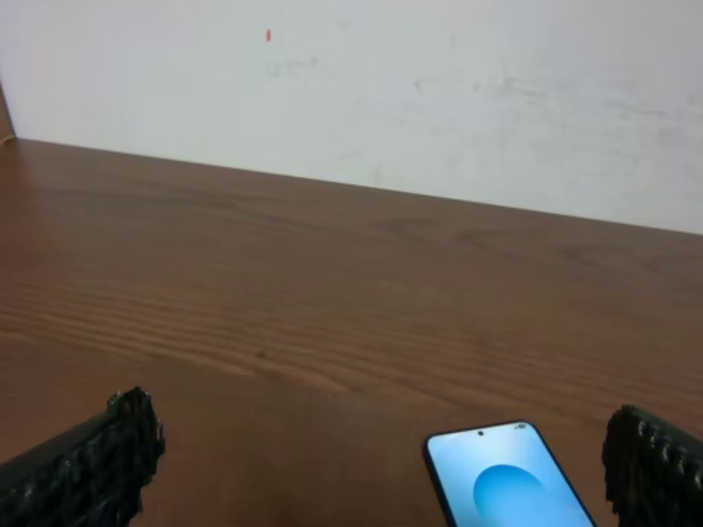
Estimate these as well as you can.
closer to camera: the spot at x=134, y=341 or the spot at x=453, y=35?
The closer one is the spot at x=134, y=341.
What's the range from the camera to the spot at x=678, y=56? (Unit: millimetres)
Depth: 488 mm.
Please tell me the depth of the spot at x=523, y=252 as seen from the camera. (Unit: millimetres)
Somewhere near 501 mm.
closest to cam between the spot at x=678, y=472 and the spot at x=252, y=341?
The spot at x=678, y=472, by the look of it.
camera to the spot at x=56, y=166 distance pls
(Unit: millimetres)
Around 603 mm.
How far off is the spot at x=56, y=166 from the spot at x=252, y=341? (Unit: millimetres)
Roughly 419 mm in a straight line.
